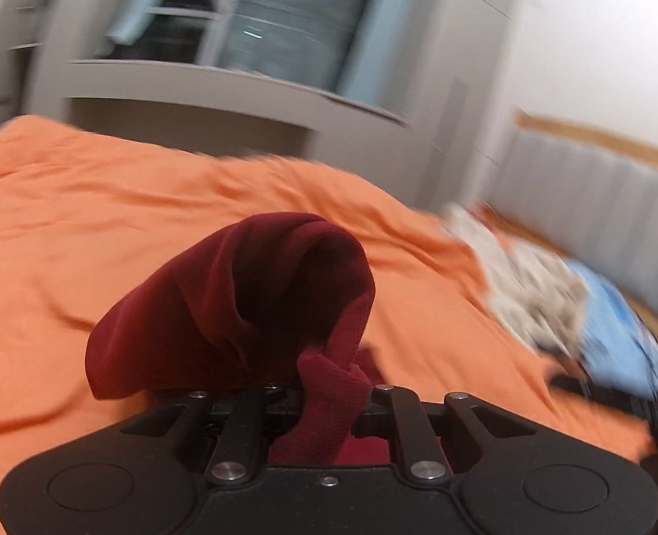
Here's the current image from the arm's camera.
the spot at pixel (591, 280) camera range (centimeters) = 67.5
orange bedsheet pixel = (76, 223)
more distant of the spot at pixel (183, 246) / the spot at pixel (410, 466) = spot at pixel (183, 246)
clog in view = no
